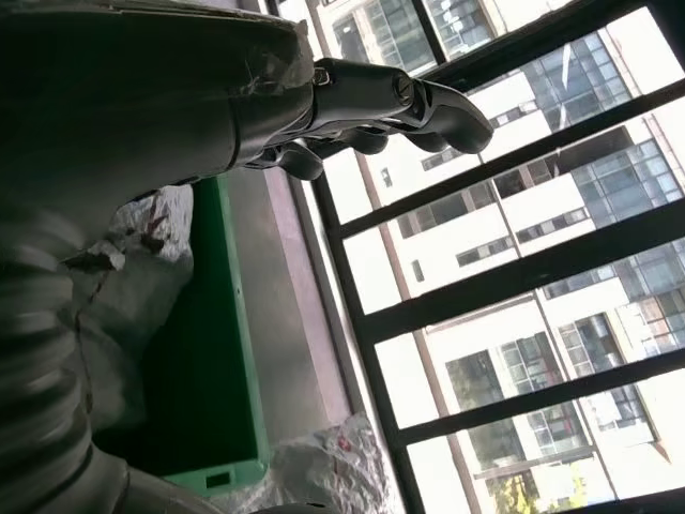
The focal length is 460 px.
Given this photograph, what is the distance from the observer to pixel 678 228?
182.2 cm

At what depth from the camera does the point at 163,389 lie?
375 mm

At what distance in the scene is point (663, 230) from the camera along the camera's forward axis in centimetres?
184.9

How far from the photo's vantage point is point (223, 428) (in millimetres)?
351

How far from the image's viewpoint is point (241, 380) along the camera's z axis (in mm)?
358

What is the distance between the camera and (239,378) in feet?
1.18
